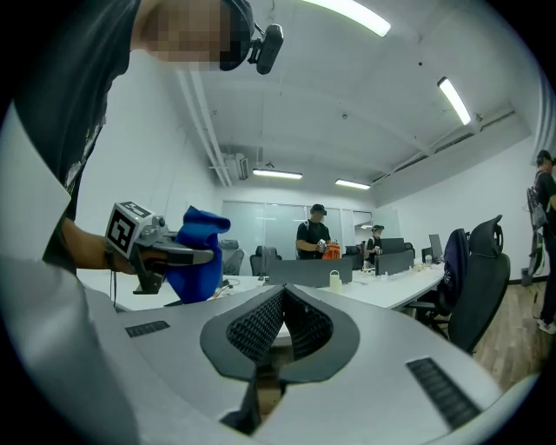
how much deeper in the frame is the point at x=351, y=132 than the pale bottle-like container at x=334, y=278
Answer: It's 1.46 metres deeper.
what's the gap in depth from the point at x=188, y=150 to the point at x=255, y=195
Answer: The point at x=255, y=195 is 1.54 metres farther back.
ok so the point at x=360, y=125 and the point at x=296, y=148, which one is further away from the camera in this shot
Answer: The more distant is the point at x=296, y=148.
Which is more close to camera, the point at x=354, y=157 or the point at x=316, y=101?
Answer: The point at x=316, y=101 is nearer.
